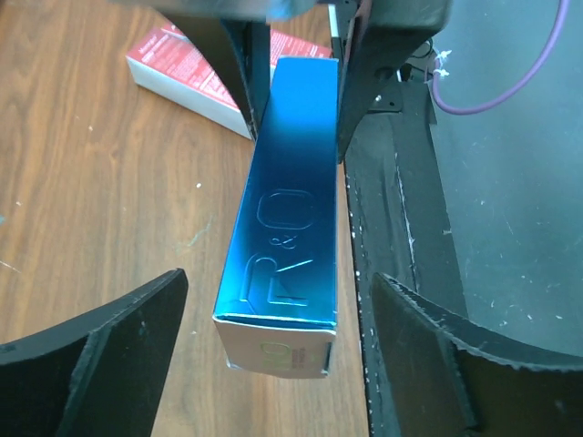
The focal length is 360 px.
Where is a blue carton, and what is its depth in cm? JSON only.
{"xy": [274, 318], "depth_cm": 11.2}
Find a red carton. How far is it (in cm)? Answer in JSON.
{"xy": [167, 66], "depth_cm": 38.3}
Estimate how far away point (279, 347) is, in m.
0.120
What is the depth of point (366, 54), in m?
0.127
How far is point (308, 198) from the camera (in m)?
0.146
